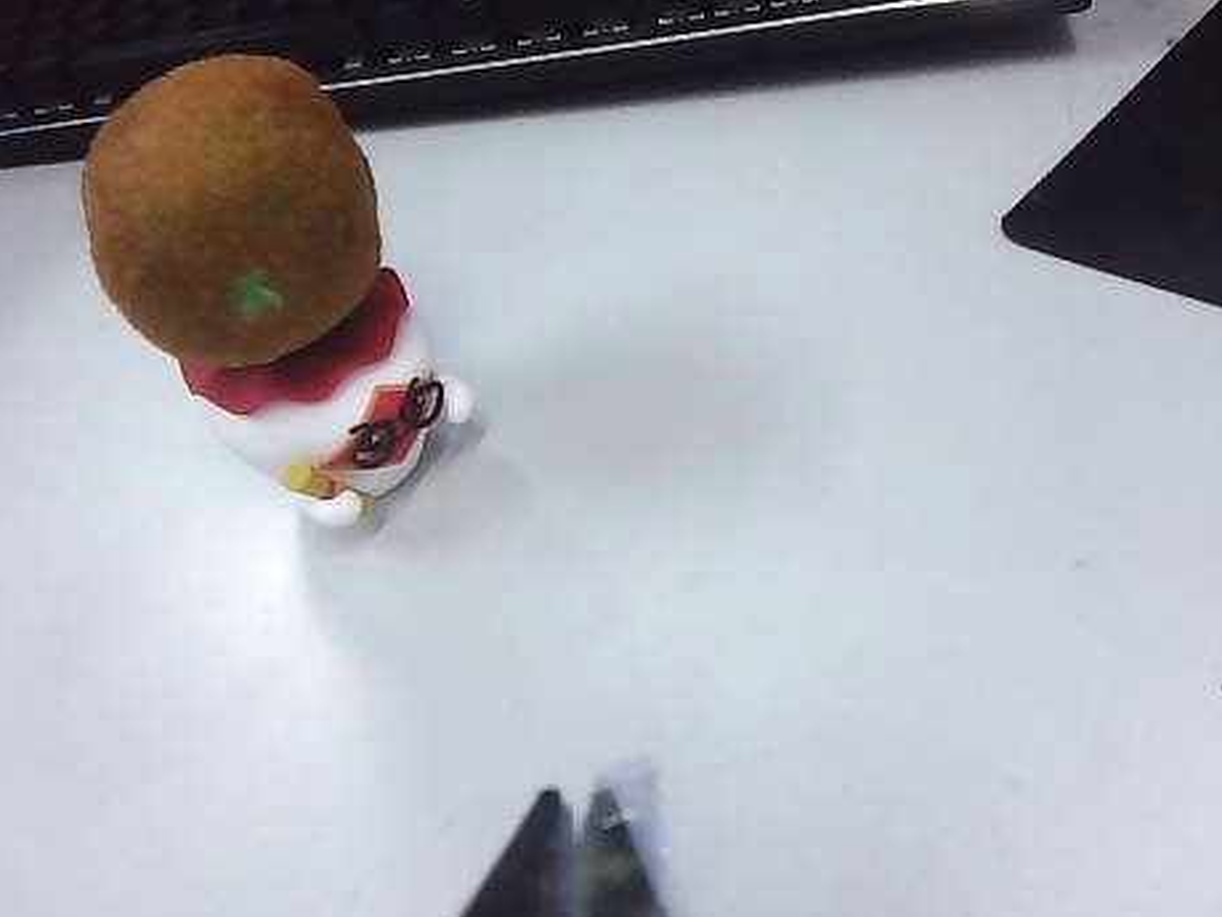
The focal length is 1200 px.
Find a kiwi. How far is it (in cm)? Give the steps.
Position in the image: (227, 179)
Opposite edges: (160, 77), (296, 348)
Apparent span = sqrt((296 - 160)**2 + (348 - 77)**2) = 303 px
Real span ~ 5.8 cm
Depth = focal length * real span / apparent span = 1200 * 5.8 / 303 = 23.0 cm
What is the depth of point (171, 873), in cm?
22.7
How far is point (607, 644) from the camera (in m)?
0.250
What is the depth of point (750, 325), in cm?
32.0
